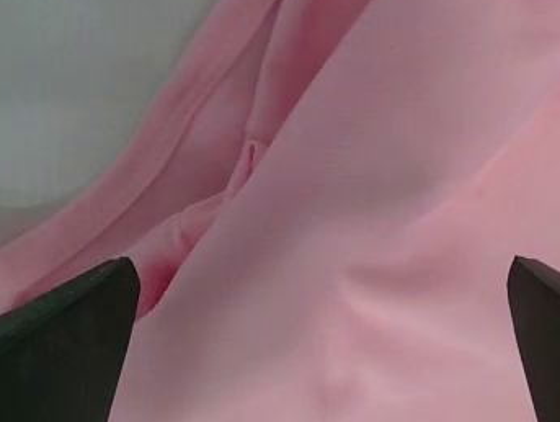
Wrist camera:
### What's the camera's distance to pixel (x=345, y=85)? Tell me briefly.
0.173 meters from the camera.

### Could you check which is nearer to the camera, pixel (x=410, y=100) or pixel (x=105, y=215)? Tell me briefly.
Pixel (x=410, y=100), it seems.

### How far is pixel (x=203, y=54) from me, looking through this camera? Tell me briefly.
Its depth is about 0.201 meters.

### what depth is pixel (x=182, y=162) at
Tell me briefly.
Around 0.209 meters.

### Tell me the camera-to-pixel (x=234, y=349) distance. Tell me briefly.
Looks like 0.187 meters.

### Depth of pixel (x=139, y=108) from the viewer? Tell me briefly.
Pixel (x=139, y=108) sits about 0.207 meters away.

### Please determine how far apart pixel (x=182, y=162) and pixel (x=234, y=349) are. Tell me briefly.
That's roughly 0.062 meters.

